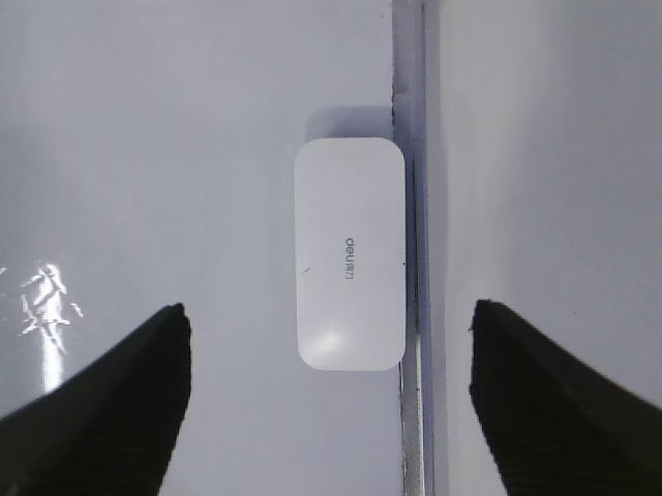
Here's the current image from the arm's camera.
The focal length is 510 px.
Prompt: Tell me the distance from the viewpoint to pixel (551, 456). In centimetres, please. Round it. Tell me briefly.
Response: Roughly 8 centimetres from the viewpoint.

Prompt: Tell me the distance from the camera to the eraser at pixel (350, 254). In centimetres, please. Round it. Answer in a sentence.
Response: I'd estimate 27 centimetres.

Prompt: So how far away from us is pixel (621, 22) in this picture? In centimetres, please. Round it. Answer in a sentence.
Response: I'd estimate 29 centimetres.

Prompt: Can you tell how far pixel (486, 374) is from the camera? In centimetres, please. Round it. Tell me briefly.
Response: Looks like 11 centimetres.

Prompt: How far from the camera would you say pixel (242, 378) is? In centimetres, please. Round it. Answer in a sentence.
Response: I'd say 31 centimetres.

